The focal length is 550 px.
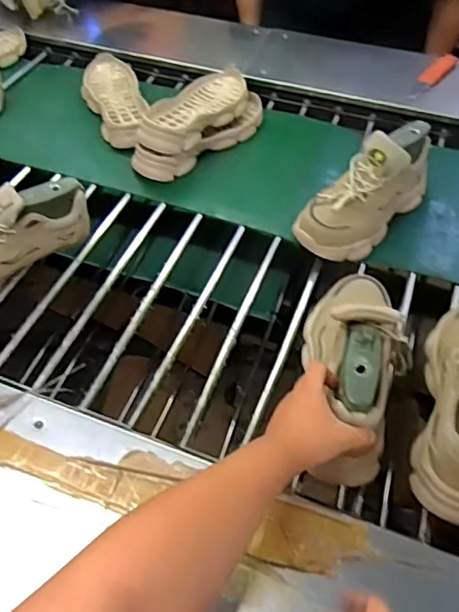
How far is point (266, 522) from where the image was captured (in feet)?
1.970

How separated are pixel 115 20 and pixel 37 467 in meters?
1.242

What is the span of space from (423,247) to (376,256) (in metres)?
0.084

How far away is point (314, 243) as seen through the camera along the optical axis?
85.4 centimetres

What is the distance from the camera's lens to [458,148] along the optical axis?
1070mm

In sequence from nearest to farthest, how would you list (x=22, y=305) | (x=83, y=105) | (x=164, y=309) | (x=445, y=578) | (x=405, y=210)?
(x=445, y=578) < (x=22, y=305) < (x=405, y=210) < (x=83, y=105) < (x=164, y=309)

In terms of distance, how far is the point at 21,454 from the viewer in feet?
2.079

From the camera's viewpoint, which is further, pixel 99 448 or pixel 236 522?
pixel 99 448

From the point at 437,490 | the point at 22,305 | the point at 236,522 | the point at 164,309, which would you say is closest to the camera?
the point at 236,522

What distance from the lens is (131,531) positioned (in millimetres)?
375

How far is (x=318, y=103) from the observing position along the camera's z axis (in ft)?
3.726

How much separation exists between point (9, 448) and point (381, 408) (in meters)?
0.421

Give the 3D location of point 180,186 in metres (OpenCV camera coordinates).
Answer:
(-0.088, -0.217, 0.979)

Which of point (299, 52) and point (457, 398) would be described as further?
point (299, 52)

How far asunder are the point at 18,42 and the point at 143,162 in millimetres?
548

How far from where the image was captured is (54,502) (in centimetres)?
60.7

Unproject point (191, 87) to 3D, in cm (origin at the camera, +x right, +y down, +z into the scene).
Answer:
(-7.6, -43.6, 106.8)

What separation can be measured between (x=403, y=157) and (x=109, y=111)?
56.7 centimetres

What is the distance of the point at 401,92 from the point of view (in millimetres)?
1171

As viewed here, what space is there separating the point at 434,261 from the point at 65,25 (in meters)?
1.083

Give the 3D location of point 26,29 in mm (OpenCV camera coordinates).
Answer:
(-482, -656, 1251)

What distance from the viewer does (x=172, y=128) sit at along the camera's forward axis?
0.921 m
